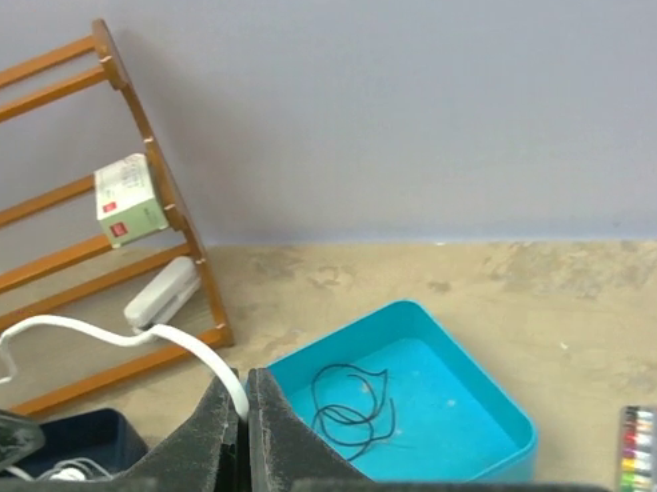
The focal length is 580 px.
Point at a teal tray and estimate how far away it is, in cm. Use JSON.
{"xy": [465, 434], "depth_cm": 49.2}
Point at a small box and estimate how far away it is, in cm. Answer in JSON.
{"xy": [131, 214], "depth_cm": 51.9}
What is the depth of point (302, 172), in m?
0.65
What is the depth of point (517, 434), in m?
0.46
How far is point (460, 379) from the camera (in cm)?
52.2
